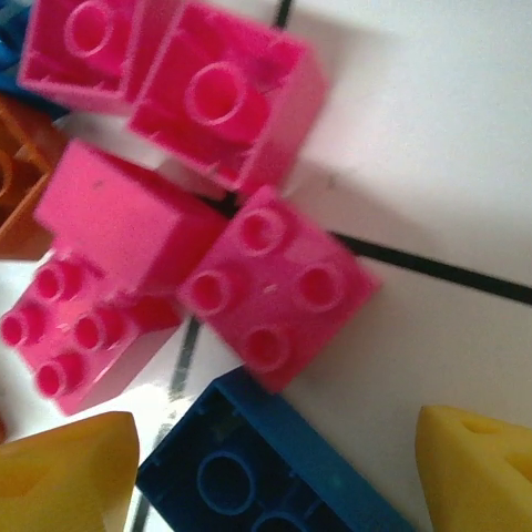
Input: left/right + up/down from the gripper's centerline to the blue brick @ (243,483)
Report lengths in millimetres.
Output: left 7 mm, down 14 mm
